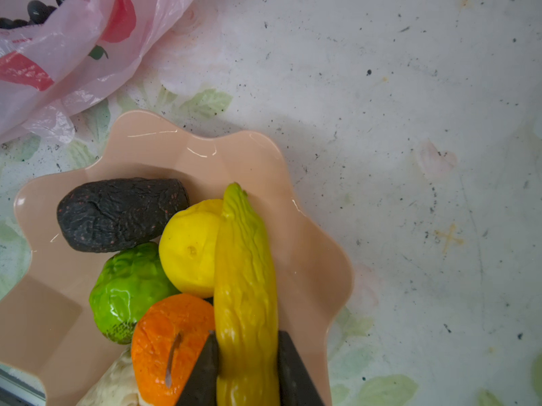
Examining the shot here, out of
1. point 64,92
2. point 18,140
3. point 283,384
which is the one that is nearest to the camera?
point 283,384

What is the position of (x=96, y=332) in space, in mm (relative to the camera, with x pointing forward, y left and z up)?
(174, 148, -103)

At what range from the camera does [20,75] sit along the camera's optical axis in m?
0.155

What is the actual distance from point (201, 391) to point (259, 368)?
23mm

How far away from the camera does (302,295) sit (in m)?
0.175

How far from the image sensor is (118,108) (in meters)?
0.226

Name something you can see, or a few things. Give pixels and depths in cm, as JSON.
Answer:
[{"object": "peach-pink wavy-edged plate", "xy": [41, 316], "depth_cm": 15.6}, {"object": "lemon", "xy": [188, 249], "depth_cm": 14.2}, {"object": "long yellow banana", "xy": [246, 263], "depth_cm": 9.0}, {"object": "glossy lime-green round fruit", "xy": [126, 292], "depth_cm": 13.6}, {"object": "orange tangerine", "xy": [169, 344], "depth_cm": 10.7}]

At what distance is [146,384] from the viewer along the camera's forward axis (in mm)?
102

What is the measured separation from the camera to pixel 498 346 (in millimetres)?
215

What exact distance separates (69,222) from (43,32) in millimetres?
127

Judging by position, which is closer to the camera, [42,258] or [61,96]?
[42,258]

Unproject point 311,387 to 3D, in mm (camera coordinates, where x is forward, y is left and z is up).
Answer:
(64, -11, -49)

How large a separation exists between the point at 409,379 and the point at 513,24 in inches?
12.65

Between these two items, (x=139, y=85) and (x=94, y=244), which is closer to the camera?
(x=94, y=244)

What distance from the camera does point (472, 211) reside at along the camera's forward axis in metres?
0.227

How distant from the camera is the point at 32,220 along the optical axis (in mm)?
152

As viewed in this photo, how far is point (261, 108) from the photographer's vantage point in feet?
0.755
